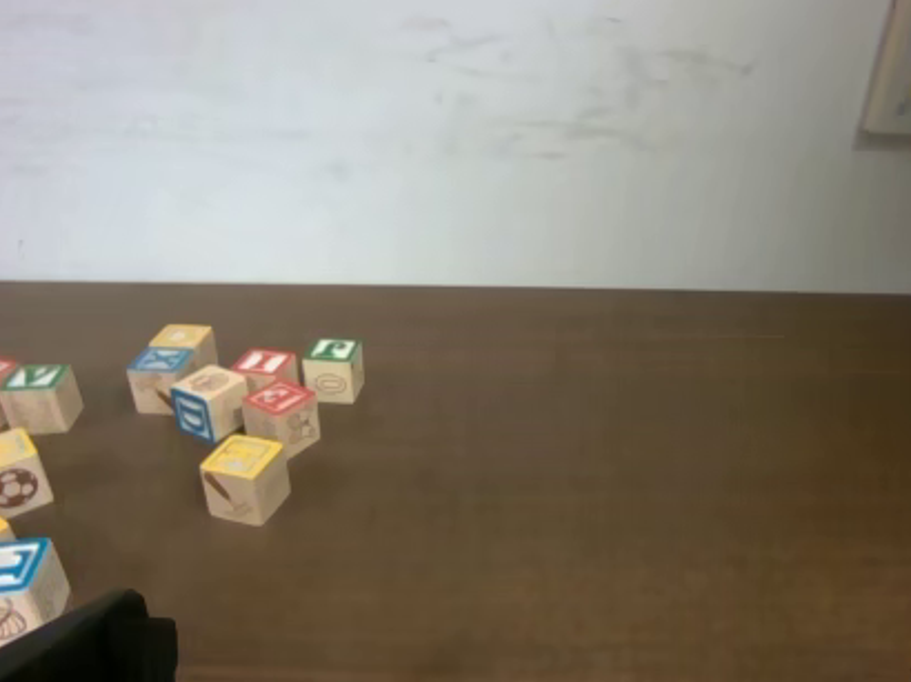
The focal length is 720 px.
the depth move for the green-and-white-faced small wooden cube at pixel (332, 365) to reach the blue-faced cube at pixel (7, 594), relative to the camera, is closer
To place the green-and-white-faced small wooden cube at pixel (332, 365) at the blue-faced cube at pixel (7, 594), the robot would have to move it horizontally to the left in the image.
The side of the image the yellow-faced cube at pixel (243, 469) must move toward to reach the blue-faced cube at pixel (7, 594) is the left.
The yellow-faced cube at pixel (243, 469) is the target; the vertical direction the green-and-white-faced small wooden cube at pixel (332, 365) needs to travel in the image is down.
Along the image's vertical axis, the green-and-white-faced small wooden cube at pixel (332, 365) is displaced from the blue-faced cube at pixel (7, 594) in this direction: up.
